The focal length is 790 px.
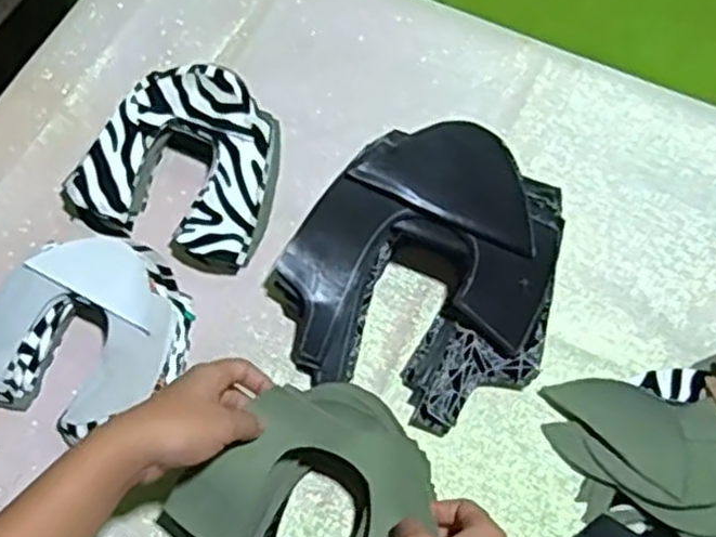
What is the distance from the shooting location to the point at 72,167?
674 millimetres

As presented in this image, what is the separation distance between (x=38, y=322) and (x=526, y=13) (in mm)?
519

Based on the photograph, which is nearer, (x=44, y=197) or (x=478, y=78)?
(x=44, y=197)

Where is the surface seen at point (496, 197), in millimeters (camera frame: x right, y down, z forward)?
(95, -49, 595)

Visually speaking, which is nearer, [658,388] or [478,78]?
[658,388]

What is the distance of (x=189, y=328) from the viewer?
607mm

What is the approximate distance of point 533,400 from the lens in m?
0.627

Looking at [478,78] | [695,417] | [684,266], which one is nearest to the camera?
[695,417]

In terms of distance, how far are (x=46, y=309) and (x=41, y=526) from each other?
9.00 inches

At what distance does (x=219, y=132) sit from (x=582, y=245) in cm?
31.1

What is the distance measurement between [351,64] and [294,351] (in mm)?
300

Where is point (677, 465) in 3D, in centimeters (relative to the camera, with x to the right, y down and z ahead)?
(22.0, 14.0, 59.5)

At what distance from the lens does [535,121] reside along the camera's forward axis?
2.462 ft

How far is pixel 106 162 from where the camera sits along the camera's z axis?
25.35 inches

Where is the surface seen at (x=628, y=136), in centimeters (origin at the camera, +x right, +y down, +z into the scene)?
(22.8, -11.1, 75.0)

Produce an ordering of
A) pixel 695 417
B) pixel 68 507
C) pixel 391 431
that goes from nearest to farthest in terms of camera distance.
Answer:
pixel 68 507 < pixel 391 431 < pixel 695 417

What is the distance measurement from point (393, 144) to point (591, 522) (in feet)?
1.004

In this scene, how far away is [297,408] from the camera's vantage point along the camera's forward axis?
54.7 centimetres

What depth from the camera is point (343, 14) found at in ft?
2.591

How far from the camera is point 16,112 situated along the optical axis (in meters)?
0.684

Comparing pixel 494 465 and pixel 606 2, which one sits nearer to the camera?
pixel 494 465

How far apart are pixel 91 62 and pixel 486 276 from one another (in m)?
0.412

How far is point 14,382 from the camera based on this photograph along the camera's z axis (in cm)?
56.5
